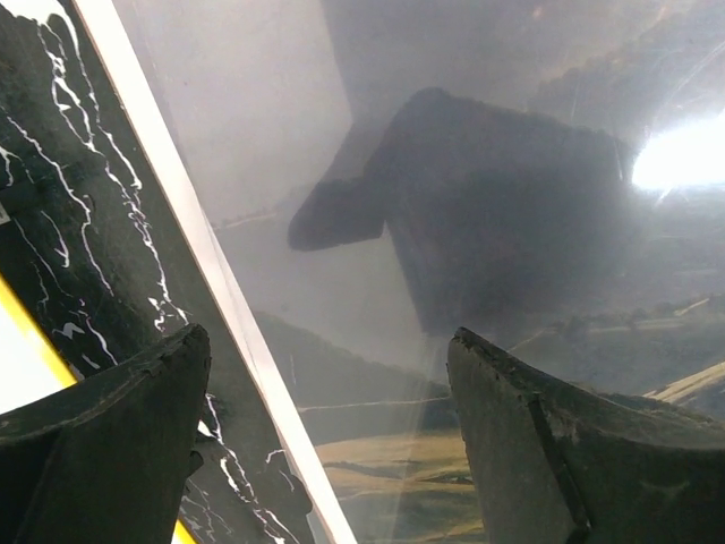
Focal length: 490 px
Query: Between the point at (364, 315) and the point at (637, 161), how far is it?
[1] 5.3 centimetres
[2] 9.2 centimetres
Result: 2
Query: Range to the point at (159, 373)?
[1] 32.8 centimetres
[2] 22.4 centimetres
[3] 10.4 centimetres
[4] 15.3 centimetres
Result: 3
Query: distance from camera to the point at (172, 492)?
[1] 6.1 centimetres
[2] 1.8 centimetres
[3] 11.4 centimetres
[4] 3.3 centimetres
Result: 3
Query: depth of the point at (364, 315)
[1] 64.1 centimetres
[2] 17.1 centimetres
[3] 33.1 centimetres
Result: 2
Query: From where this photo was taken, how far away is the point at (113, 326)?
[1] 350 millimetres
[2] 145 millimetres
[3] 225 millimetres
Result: 3
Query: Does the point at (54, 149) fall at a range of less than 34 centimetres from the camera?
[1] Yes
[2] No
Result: 1
